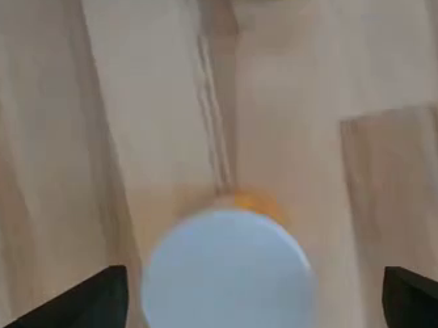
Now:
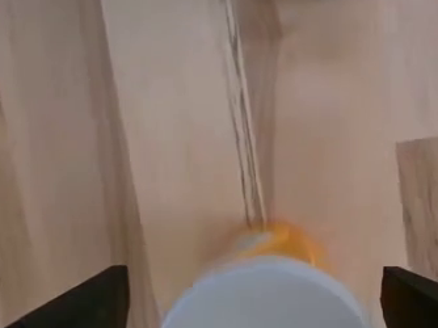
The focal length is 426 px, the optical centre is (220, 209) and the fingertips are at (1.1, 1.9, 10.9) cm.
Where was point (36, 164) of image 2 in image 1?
[32, 151]
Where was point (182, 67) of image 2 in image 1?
[156, 59]
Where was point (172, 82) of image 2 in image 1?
[147, 71]
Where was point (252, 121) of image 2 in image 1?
[217, 104]
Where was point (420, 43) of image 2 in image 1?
[354, 37]
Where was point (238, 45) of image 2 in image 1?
[202, 39]
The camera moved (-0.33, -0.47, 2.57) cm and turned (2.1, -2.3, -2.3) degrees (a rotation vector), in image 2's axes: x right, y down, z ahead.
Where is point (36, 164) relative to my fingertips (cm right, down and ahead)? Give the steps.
Same point in image 1: (32, 151)
Lens distortion: small
With the camera's turn undone = (32, 151) rotated by (-2.1, 2.3, 2.3) degrees = (55, 161)
Shift in x = 55 - 36 = 19 px
Pixels from centre = 55 - 220 = -165 px
Depth = (focal length * move right - pixels from centre * move ahead) / shift = (426 * (-0.33) - (-165) * 2.57) / 19 = (-140.58 - (-424.05)) / 19 = 283.47 / 19 = 14.9 cm
Right of the camera = (x - centre x) * depth / focal length = (36 - 220) * 14.9 / 426 = -6.4 cm
Down from the camera = (y - centre y) * depth / focal length = (164 - 209) * 14.9 / 426 = -1.6 cm
Offset = (right, down, depth) - fingertips = (-6.4, -1.6, 14.9) - (1.1, 1.9, 10.9) = (-7.5, -3.5, 4.0) cm
Is that point where the fingertips would close? no
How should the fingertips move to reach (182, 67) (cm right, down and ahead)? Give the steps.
Same point in image 1: (156, 59)
Lens distortion: small
With the camera's turn undone = (156, 59) rotated by (-2.1, 2.3, 2.3) degrees = (180, 75)
Shift in y = 75 - 67 = 8 px, too small to triangulate
Depth ≈ 13.9 cm
Right of the camera = (x - centre x) * depth / focal length = (182 - 220) * 13.9 / 426 = -1.2 cm
Down from the camera = (y - centre y) * depth / focal length = (67 - 209) * 13.9 / 426 = -4.6 cm
Offset = (right, down, depth) - fingertips = (-1.2, -4.6, 13.9) - (1.1, 1.9, 10.9) = (-2.3, -6.5, 3.0) cm
Is that point where the fingertips would close? no
